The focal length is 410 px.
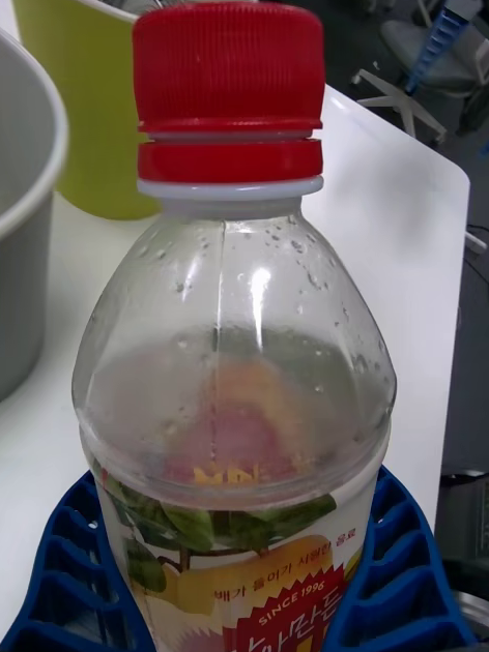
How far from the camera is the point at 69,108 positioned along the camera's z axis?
34.8cm

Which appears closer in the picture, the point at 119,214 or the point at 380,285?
the point at 119,214

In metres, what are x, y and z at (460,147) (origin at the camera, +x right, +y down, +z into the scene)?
(1.425, -1.181, 2.673)

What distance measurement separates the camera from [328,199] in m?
0.627

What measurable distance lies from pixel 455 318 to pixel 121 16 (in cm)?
54.1

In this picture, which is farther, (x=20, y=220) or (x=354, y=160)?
(x=354, y=160)

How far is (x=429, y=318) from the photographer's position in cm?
57.2

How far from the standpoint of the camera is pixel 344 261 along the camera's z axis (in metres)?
0.571

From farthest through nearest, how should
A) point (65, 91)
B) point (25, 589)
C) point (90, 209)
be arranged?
1. point (90, 209)
2. point (65, 91)
3. point (25, 589)

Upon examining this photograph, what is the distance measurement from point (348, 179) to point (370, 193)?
1.68 inches

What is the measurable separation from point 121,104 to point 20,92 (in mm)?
107

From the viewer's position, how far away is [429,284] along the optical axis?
0.609 meters

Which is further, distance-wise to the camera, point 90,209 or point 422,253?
point 422,253

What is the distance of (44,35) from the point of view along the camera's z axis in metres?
0.306

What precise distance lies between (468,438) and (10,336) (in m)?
1.838

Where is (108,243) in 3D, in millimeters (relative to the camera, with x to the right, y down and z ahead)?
(-153, -93, 455)

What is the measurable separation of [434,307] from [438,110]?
9.451 ft

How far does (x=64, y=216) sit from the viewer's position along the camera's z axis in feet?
1.487

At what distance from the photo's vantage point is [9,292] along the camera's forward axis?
9.24 inches

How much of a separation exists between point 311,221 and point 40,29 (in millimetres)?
386

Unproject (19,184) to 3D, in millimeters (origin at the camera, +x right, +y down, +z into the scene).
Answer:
(-156, -98, 279)

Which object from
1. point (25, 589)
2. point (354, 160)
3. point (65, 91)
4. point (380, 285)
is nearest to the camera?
point (25, 589)

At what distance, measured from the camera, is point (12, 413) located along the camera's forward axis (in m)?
0.341
